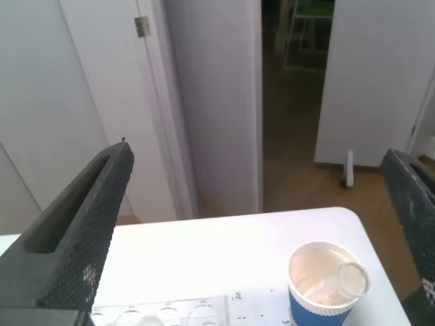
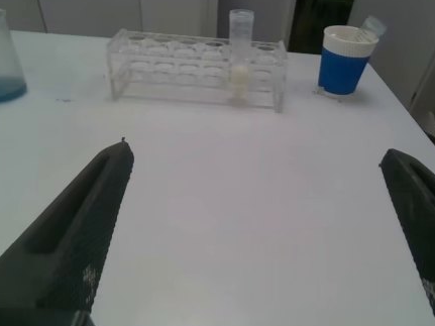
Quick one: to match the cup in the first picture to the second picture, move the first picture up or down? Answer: up
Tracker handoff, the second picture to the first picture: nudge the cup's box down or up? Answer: down
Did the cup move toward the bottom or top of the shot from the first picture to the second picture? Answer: top
